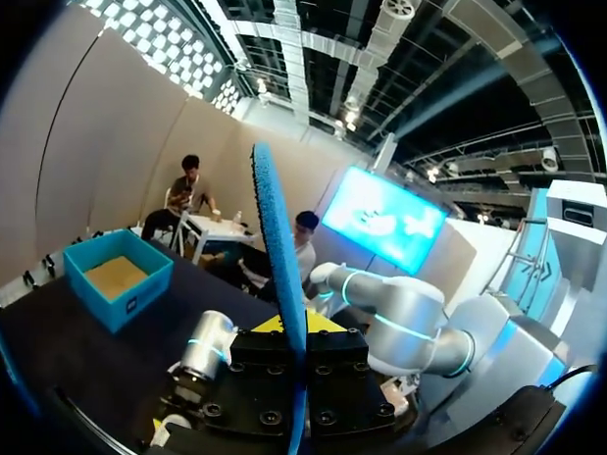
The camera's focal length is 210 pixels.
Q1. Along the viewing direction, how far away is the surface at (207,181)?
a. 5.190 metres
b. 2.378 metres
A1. b

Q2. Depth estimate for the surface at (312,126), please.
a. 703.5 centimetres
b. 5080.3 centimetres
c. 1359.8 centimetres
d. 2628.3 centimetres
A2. a

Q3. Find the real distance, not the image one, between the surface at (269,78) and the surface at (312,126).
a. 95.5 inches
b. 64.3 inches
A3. a

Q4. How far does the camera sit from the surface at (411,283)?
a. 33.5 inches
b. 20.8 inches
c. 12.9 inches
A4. c

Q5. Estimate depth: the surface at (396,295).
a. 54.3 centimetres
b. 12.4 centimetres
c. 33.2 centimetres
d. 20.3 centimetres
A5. c

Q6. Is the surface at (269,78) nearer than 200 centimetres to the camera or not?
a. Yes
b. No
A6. b

